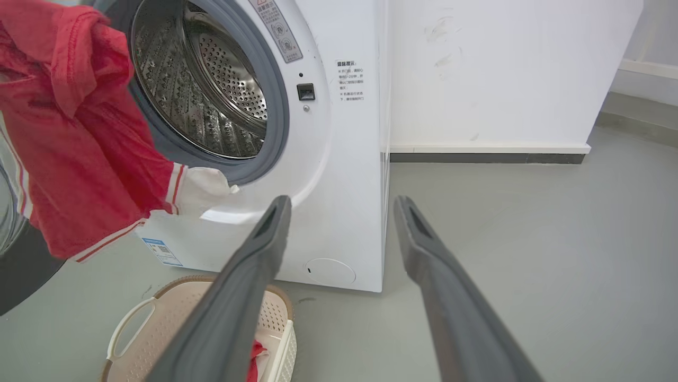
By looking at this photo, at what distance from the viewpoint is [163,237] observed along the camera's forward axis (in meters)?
0.626

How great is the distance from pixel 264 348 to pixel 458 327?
1.930 feet

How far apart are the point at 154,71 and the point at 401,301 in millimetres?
728

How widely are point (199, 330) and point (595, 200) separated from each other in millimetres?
1082

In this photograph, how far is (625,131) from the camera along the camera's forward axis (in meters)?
1.021

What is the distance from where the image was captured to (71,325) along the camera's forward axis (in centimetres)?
63.2

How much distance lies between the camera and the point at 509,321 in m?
0.535

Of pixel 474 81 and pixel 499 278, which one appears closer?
pixel 499 278

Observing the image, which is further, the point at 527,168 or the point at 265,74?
the point at 527,168

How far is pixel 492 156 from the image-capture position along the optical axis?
94.4 cm

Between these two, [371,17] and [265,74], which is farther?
[265,74]

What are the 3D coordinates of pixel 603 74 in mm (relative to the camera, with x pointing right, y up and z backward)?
(774, 332, -716)

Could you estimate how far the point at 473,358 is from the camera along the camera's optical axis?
0.183ft

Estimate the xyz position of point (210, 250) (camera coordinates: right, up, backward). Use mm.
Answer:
(-307, -149, -619)

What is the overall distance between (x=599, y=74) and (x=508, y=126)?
0.271 metres

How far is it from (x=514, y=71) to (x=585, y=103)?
0.828ft

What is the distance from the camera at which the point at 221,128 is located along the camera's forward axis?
63.1 cm

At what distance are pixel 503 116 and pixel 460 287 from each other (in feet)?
3.210

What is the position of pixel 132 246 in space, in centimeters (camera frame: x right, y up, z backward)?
(-67.6, -19.1, -83.2)

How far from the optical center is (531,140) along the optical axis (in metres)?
0.883

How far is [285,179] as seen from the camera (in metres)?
0.458

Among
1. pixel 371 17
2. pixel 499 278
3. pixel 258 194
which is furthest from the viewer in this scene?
pixel 499 278

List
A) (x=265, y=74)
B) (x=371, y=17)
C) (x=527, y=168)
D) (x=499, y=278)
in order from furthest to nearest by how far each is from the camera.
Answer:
(x=527, y=168)
(x=499, y=278)
(x=265, y=74)
(x=371, y=17)
